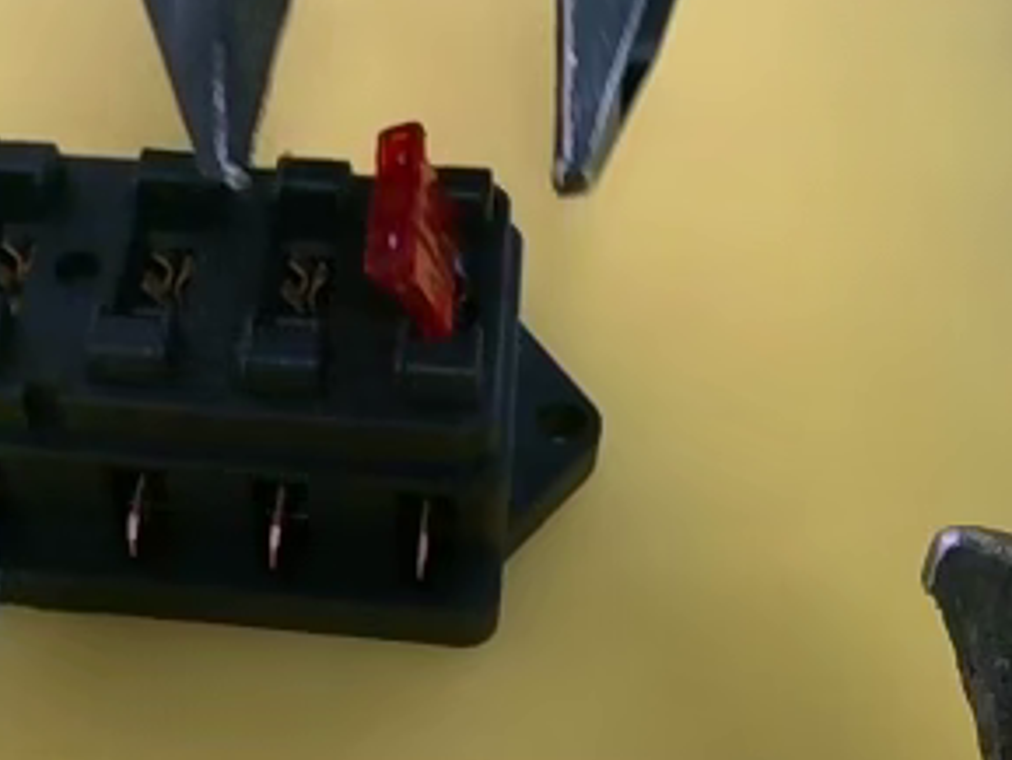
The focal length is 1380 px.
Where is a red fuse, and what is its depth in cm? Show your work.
Position in the image: (411, 222)
Edges: (411, 124), (411, 316)
Apparent size = 316 - 124 = 192 px
Real size: about 2.0 cm
Depth = focal length * real size / apparent size = 1380 * 2.0 / 192 = 14.4 cm
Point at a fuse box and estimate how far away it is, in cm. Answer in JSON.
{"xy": [103, 380], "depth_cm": 13.7}
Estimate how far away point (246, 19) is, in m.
0.144
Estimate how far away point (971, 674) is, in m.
0.099
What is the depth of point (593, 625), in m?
0.153
